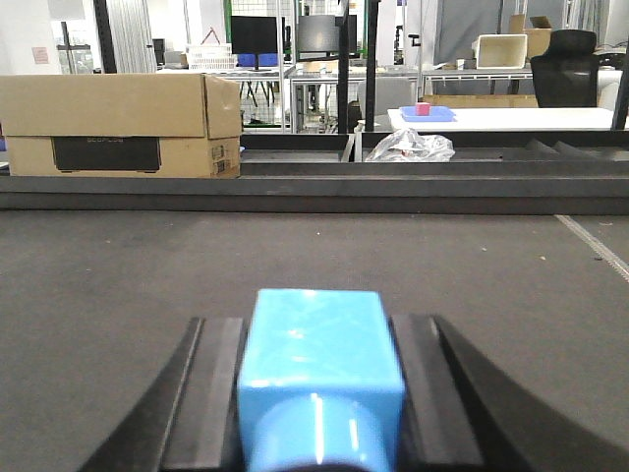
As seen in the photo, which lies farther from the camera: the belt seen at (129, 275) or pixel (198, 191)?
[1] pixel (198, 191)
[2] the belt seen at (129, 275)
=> 1
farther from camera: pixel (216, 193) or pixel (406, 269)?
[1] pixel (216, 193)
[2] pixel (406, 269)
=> 1
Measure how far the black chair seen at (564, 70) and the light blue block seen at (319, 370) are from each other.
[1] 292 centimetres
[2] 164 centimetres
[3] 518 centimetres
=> 1
